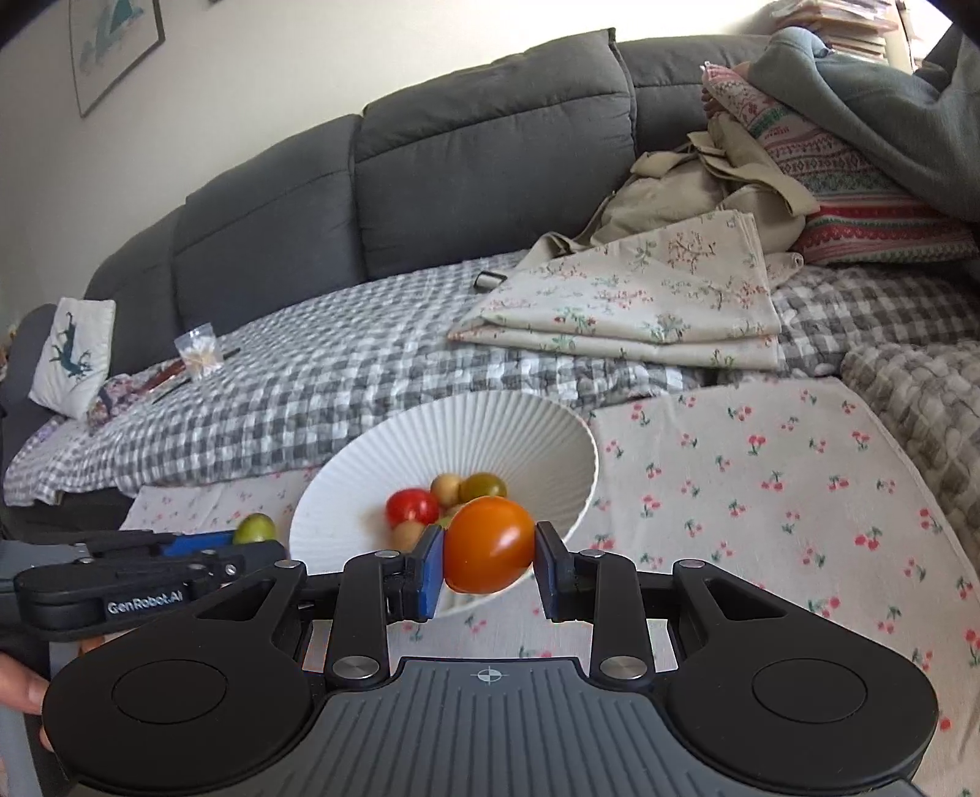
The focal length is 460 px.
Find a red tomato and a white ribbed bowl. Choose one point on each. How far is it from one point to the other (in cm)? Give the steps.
Red tomato: pixel (488, 546), depth ≈ 12.7 cm
White ribbed bowl: pixel (539, 446), depth ≈ 32.2 cm
Difference in the image plane ≈ 3.9 cm
Depth difference = 32.2 − 12.7 = 19.5 cm
Total distance = √(difference in the image plane² + depth difference²) = √(3.9² + 19.5²) = 19.9 cm
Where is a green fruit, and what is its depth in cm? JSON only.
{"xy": [256, 526], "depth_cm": 22.0}
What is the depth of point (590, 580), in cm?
9.6
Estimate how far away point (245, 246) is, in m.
0.908
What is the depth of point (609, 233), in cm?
57.2
